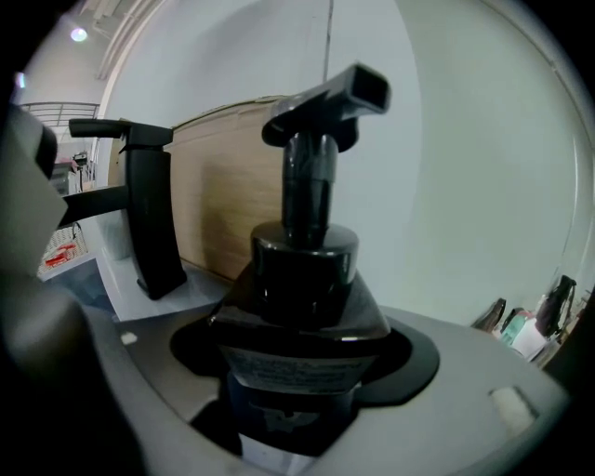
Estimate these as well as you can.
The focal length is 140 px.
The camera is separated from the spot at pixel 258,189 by 129 millimeters.
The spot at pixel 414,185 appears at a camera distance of 103 millimeters.
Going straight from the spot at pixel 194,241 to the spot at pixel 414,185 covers 275 millimeters.
